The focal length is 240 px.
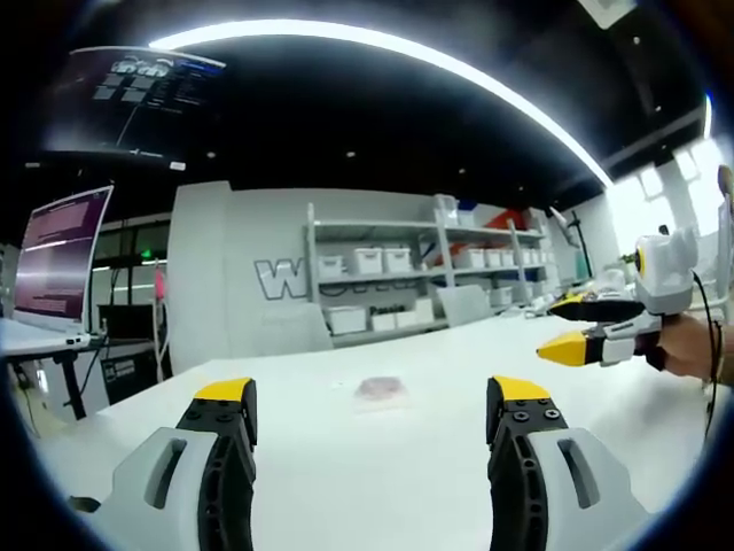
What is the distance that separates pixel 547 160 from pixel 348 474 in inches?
178.94

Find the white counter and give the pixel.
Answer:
(459, 482)

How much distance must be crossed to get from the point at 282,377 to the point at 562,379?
0.64m

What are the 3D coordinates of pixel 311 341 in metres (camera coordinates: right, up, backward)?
(-0.347, -0.377, -1.332)

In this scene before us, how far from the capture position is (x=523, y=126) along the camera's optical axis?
7.539ft

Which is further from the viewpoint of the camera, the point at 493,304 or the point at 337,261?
the point at 493,304

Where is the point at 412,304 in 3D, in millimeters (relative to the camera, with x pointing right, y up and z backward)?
(530, -383, -3160)

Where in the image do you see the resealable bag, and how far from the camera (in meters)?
(381, 392), 0.382 meters

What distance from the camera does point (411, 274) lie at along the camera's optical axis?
255.3 cm

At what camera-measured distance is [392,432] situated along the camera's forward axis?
250 mm

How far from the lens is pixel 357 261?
2.37m

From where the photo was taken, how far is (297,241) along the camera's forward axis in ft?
9.50

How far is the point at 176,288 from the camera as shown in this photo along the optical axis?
2.02m

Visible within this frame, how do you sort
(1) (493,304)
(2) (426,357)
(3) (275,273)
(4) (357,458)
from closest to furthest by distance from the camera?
(4) (357,458) < (2) (426,357) < (3) (275,273) < (1) (493,304)

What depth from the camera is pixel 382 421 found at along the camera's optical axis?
11.22 inches

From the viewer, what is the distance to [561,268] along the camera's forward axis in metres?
4.12

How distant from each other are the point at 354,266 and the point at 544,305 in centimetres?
180.2

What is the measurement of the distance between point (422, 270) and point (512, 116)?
2.31m

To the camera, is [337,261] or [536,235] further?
[536,235]
